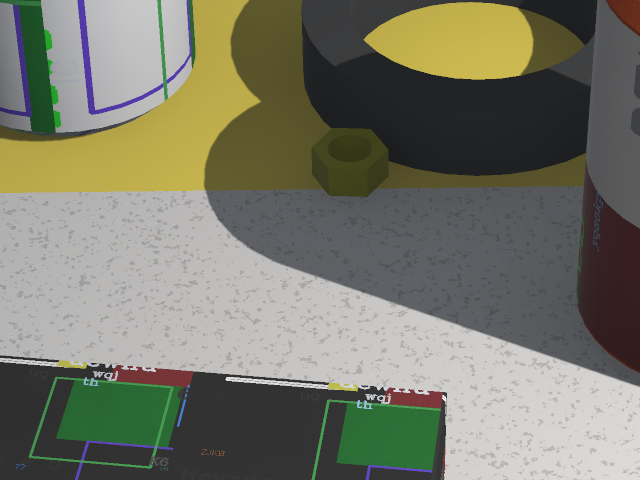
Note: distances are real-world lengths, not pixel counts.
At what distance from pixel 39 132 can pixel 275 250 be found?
0.283ft

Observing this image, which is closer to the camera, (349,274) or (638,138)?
(638,138)

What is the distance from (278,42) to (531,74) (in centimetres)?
9.4

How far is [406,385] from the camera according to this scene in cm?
59.3

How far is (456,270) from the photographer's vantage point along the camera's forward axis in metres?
0.63

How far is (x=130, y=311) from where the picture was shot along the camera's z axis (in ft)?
2.02

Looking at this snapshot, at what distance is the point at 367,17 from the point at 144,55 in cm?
8.3

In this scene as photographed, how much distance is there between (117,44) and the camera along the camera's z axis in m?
0.66

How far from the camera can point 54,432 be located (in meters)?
0.52

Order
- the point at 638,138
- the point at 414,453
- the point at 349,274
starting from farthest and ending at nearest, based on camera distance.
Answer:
1. the point at 349,274
2. the point at 638,138
3. the point at 414,453

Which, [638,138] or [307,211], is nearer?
[638,138]

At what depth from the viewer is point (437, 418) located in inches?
20.38

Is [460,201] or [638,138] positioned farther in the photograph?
[460,201]

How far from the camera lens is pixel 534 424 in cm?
58.1

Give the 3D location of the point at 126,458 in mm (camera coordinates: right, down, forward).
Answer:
(-43, 49, 509)

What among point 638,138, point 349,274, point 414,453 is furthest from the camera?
point 349,274

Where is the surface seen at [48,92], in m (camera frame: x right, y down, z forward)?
(-0.079, -0.043, 0.661)

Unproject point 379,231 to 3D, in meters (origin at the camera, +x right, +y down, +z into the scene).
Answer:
(0.017, -0.002, 0.641)

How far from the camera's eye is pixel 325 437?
1.685 feet

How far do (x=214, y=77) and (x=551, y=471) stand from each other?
19.3 centimetres

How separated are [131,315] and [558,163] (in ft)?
0.45

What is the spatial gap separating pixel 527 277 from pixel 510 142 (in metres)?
0.05

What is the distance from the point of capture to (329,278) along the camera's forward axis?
626 millimetres
